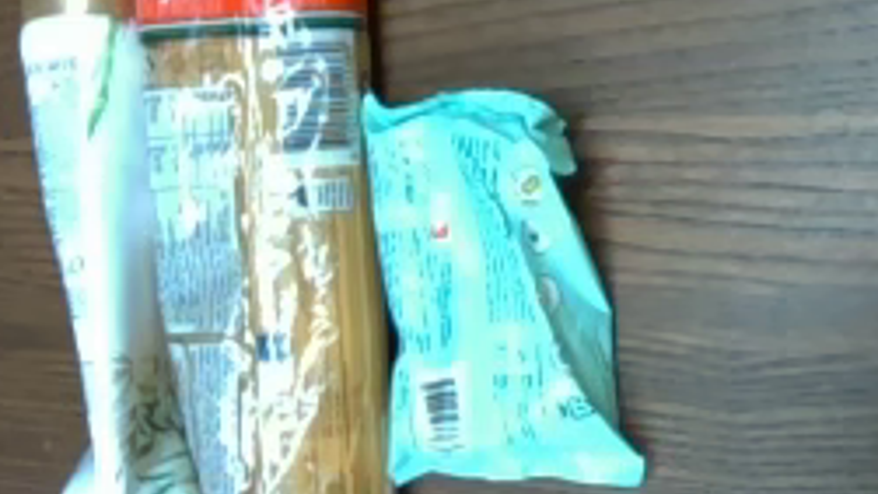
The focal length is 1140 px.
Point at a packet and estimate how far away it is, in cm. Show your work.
Position in the image: (505, 397)
Endpoints: (488, 94), (517, 478)
Size in the image = √((517 - 488)² + (478 - 94)²) = 385 px
Actual size ≈ 12.2 cm
Depth = focal length · actual size / size in the image = 1140 · 12.2 / 385 = 36.1 cm
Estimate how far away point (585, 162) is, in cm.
37.1
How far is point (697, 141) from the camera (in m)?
0.36
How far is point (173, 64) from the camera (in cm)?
36.8
